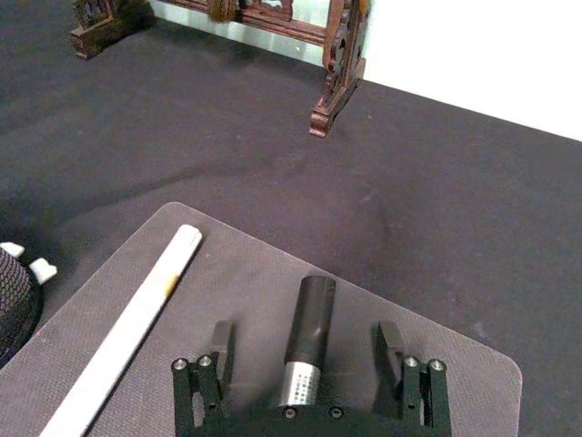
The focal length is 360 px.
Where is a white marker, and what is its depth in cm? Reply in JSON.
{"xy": [75, 413], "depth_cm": 15.4}
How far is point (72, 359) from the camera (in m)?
0.178
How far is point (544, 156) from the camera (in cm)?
28.0
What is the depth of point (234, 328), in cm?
18.9
